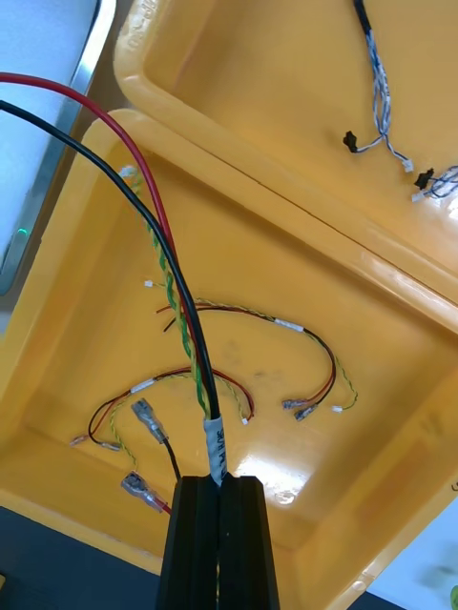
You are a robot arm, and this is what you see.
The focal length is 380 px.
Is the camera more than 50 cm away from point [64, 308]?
No
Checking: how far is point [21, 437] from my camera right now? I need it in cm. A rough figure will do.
33 cm
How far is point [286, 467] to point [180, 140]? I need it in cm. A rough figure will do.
29 cm
